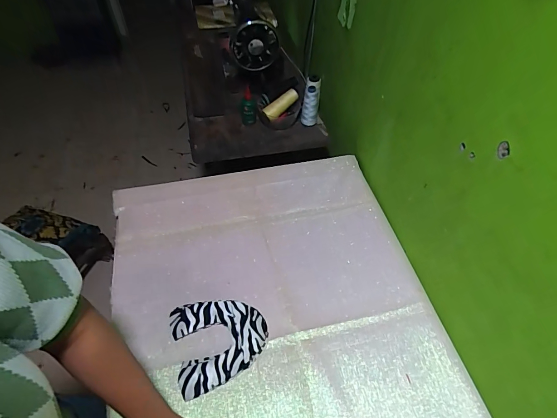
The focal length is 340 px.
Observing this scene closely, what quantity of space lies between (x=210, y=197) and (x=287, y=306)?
0.327 meters

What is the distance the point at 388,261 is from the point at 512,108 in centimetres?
38.2

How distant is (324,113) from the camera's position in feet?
3.498

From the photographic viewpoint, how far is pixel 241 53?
0.977 metres

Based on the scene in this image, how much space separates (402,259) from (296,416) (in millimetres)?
375

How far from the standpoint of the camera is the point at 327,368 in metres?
0.600

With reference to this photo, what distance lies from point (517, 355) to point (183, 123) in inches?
80.60

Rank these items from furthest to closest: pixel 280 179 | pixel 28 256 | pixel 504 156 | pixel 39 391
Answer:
pixel 280 179 → pixel 504 156 → pixel 28 256 → pixel 39 391

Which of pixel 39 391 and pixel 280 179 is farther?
pixel 280 179

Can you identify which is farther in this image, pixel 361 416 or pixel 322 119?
pixel 322 119

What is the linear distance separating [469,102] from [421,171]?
0.517 feet

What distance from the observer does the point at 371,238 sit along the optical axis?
2.509 feet

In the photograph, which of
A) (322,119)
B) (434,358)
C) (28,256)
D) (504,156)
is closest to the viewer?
(28,256)

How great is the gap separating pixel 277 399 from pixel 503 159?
1.635ft

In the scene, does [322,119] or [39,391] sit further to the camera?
[322,119]

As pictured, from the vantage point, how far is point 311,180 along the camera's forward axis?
88.2 centimetres

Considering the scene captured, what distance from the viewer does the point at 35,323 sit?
11.85 inches

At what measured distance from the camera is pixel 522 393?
481 mm

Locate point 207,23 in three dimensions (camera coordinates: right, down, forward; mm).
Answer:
(-294, -762, 1420)

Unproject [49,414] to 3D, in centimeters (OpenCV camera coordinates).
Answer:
(-16.3, 14.6, 24.5)

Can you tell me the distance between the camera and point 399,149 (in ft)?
2.366

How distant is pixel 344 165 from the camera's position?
0.912 metres

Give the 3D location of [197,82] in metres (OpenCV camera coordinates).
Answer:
(-0.249, -0.388, 1.054)
